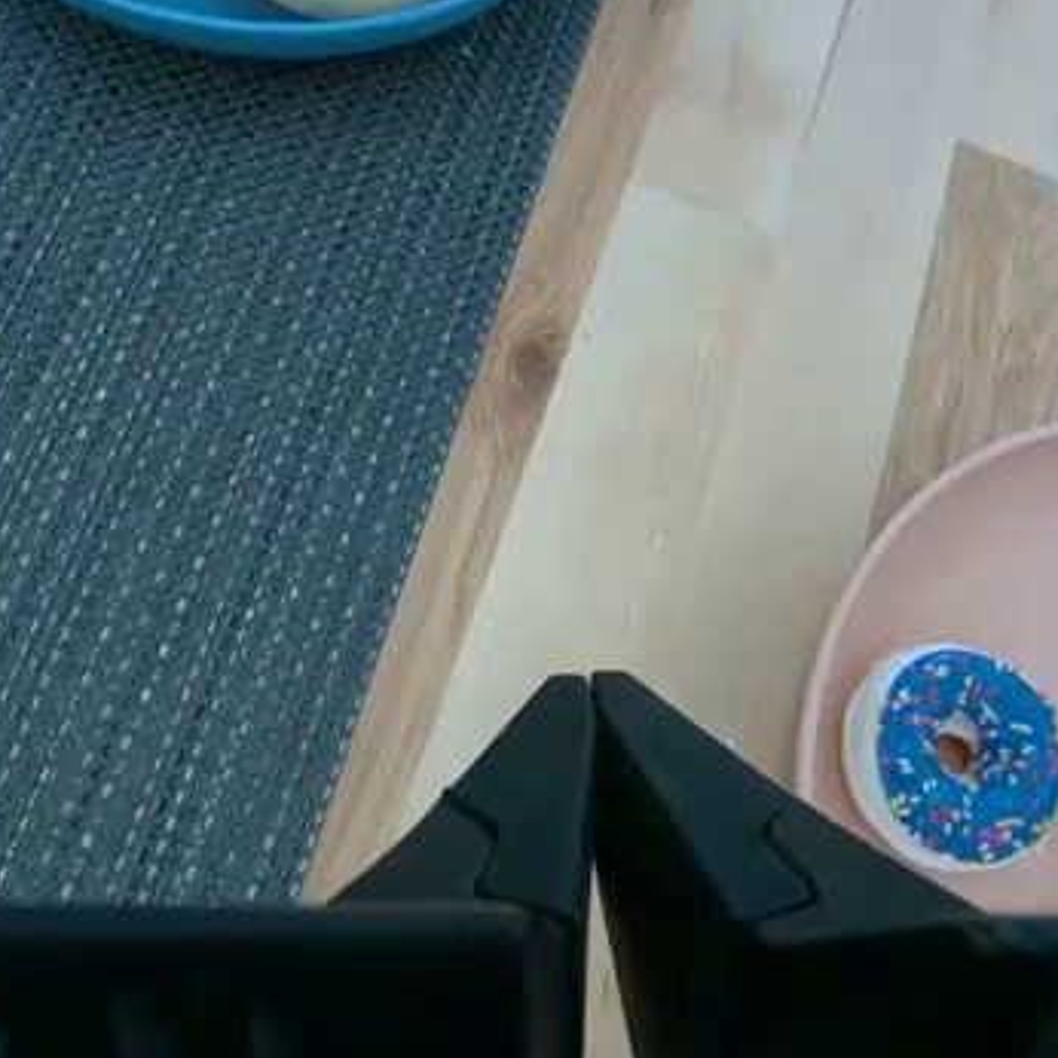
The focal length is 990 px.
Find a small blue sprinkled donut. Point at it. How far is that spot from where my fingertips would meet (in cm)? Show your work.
Where the fingertips would meet: at (598, 725), depth ≈ 11.0 cm
Small blue sprinkled donut: at (964, 805), depth ≈ 21.1 cm
Ahead = object depth - fingertip depth = 21.1 - 11.0 = 10.1 cm
Right of the fingertips ≈ 8.8 cm
Down from the fingertips ≈ 3.5 cm
Distance = sqrt(ahead^2 + right^2 + down^2) = sqrt(10.1^2 + 8.8^2 + 3.5^2) = 13.8 cm
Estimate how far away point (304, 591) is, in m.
0.22
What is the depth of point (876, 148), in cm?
28.4
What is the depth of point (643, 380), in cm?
25.2
